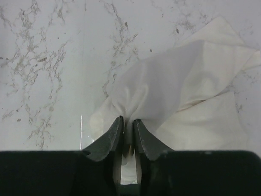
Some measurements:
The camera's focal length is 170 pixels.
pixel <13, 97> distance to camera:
43.4 cm
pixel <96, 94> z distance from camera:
40.6 cm
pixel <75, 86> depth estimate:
41.6 cm
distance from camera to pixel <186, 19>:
40.2 cm
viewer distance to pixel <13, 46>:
45.3 cm
